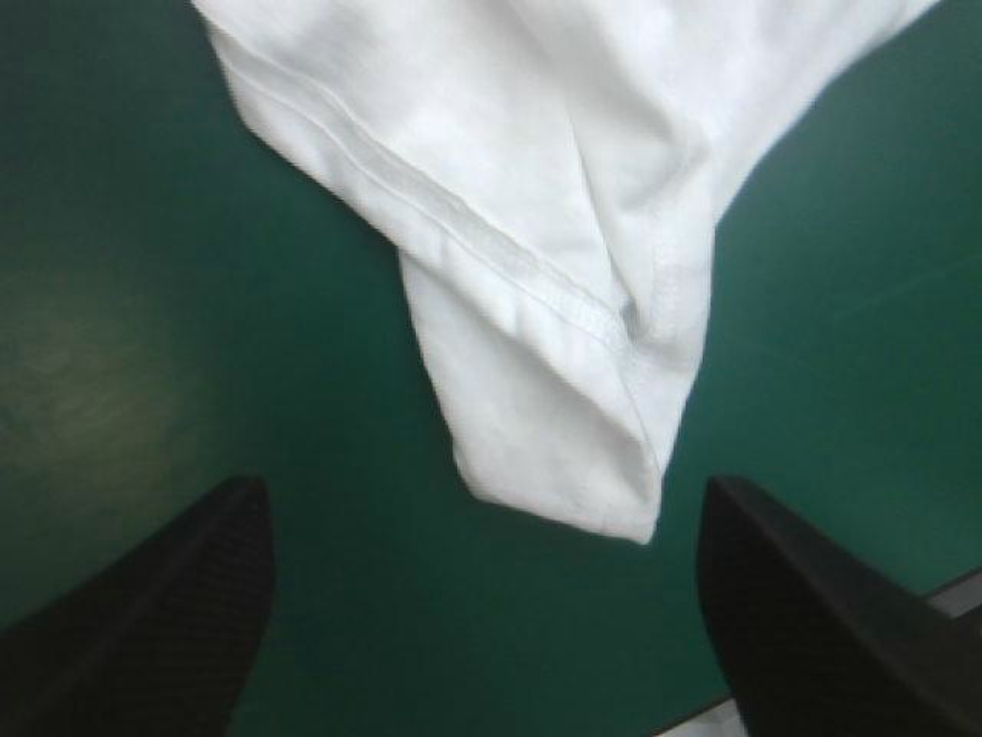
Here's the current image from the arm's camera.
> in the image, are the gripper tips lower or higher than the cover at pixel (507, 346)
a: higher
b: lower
b
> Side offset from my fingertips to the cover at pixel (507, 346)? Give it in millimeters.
5 mm to the right
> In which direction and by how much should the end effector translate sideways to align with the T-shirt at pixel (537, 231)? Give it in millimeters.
12 mm to the right
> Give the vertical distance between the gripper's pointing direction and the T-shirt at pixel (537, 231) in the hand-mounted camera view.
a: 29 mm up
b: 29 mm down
a
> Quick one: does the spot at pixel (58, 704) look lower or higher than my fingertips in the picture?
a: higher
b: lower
b
